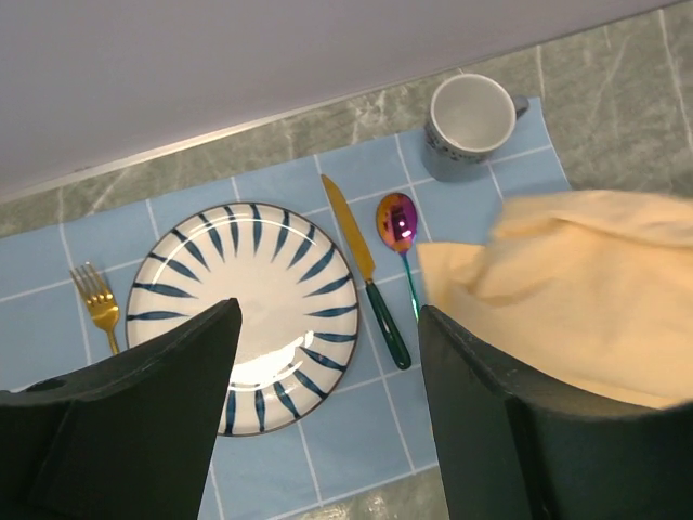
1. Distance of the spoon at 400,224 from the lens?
About 387 millimeters.
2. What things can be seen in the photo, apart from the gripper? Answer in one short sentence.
There is a patterned plate, a fork, a knife, a spoon, a mug, a yellowish cloth and a blue mat with white lines.
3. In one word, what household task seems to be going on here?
Tablesetting
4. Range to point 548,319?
About 371 millimeters.
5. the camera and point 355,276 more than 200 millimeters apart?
Yes.
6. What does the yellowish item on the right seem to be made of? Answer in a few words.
Soft fabric
